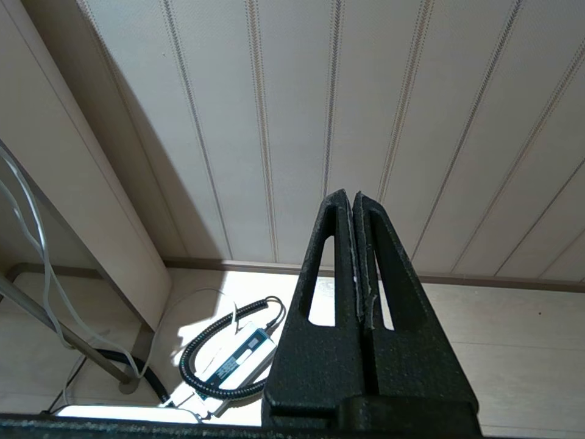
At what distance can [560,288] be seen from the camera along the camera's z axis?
1.063 m

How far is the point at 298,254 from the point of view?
3.527 ft

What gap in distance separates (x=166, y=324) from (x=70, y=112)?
620 millimetres

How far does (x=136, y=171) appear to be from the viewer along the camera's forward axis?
880 millimetres

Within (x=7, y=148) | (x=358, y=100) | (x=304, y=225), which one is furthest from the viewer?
(x=304, y=225)

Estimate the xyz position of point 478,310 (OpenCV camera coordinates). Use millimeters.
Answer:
(509, 250, 1049)

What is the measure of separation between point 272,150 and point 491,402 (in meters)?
0.790

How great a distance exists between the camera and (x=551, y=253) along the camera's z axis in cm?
94.9

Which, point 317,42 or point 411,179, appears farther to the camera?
point 411,179

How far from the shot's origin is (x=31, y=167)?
1.912ft

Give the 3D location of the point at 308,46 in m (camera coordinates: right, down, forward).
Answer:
(0.025, -0.263, 0.601)

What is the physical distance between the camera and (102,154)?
2.519 feet

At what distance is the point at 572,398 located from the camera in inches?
36.02

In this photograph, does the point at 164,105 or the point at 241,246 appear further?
the point at 241,246

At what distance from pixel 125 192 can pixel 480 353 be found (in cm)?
93.9

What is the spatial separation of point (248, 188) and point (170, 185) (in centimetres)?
18.0

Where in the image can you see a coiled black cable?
(185,361)

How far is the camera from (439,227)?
91.7 centimetres
